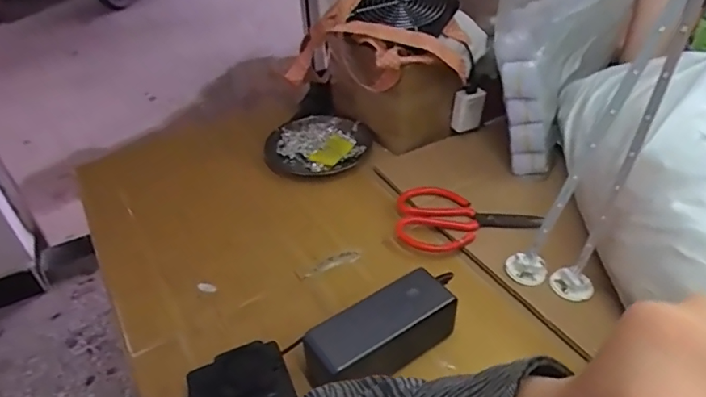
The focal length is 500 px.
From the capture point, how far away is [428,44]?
0.606 meters

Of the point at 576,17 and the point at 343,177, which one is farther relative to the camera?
the point at 343,177

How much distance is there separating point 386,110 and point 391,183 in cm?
9.7

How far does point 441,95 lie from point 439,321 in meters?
0.352

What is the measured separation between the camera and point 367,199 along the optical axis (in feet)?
2.236

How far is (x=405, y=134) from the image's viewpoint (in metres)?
0.697

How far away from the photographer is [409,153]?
2.254 feet

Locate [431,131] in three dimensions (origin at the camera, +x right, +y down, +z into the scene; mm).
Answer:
(111, -95, 711)

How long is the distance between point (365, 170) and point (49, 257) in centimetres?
154.2

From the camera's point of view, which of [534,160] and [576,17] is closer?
[576,17]

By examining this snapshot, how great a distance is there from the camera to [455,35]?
644 mm

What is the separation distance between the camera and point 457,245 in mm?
540

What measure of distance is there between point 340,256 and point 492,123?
1.140ft

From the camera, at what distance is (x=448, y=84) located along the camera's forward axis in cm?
66.9

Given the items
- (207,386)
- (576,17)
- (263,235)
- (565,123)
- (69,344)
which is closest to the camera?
(207,386)

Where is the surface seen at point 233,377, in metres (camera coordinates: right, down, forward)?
(-0.091, 0.137, 0.384)

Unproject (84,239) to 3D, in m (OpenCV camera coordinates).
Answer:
(-0.975, 0.148, 1.825)

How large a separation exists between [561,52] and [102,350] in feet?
4.653

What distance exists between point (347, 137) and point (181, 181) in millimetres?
238

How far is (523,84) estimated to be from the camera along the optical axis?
0.576 meters

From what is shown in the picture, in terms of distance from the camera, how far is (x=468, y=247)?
53.8cm

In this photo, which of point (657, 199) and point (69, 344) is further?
point (69, 344)

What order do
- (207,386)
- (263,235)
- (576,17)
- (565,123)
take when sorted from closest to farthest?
(207,386), (576,17), (565,123), (263,235)
